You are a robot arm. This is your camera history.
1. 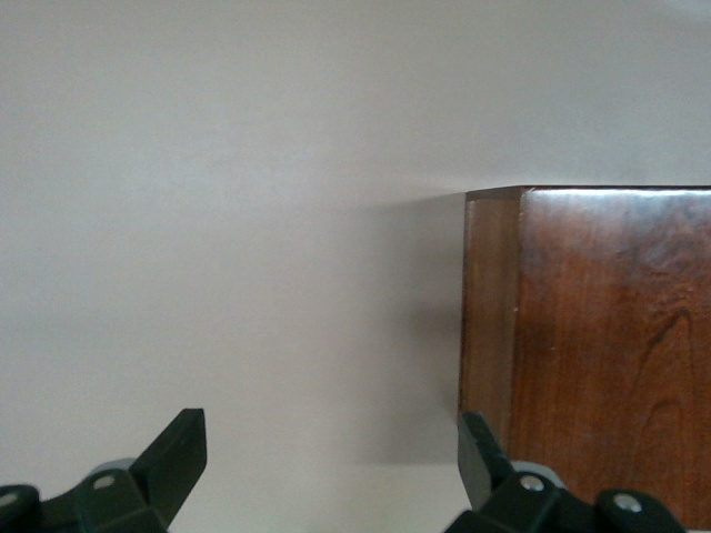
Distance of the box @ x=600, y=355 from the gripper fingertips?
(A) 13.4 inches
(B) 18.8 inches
A
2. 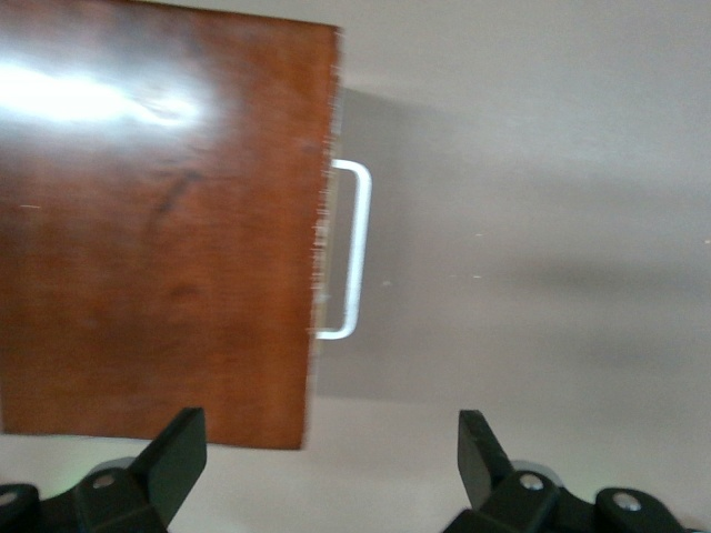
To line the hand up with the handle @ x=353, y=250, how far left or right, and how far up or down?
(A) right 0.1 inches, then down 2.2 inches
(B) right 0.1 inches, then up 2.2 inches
B
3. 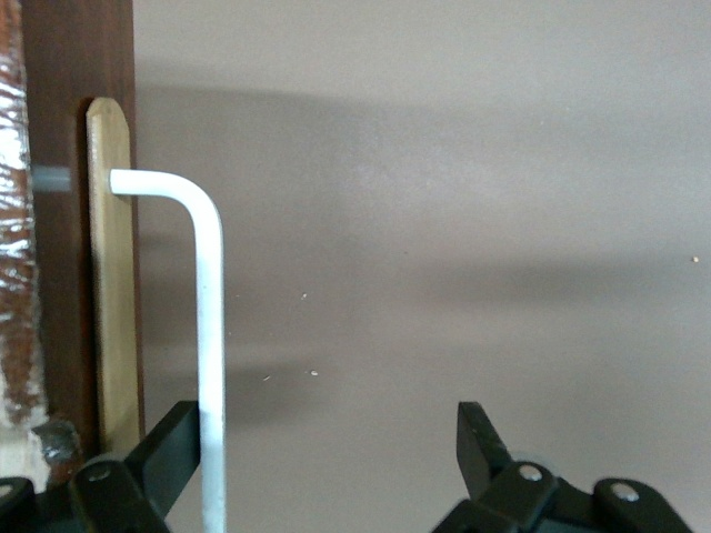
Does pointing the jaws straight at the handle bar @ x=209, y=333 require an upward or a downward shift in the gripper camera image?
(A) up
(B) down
A
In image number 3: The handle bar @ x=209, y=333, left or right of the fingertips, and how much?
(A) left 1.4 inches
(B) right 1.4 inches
A
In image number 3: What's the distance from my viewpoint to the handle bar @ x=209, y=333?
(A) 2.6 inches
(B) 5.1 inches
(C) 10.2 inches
B
